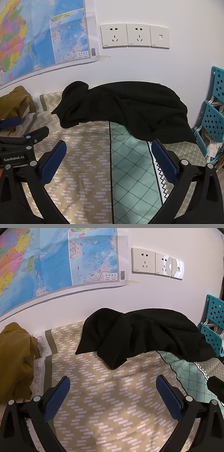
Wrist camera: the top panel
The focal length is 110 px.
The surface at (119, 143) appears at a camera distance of 22.1 cm.
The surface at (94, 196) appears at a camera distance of 13.3 cm.
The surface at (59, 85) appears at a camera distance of 37.1 cm.
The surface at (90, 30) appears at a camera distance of 26.6 cm.
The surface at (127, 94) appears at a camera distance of 28.6 cm.
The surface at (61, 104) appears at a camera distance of 26.6 cm.
